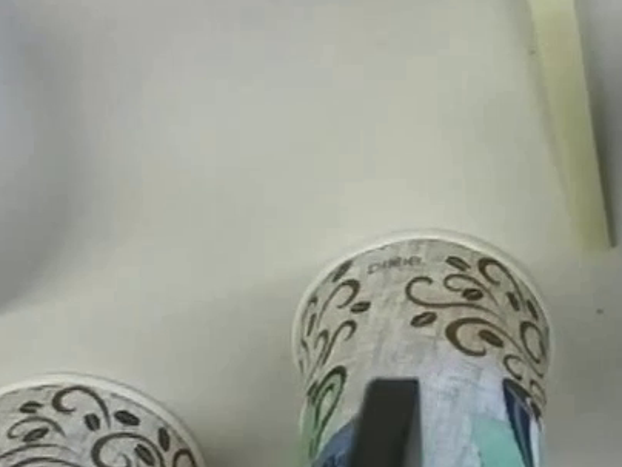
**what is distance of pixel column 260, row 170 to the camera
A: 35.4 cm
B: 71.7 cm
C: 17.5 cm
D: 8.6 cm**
A

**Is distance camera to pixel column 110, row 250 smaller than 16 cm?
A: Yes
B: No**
B

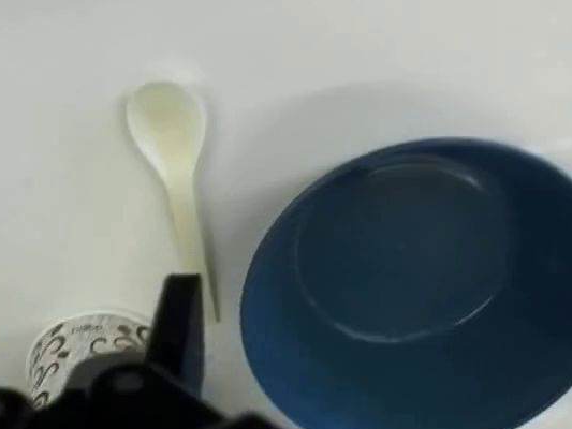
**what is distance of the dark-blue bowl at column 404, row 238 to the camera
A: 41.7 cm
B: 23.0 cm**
A

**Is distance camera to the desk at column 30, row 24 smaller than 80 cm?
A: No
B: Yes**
B

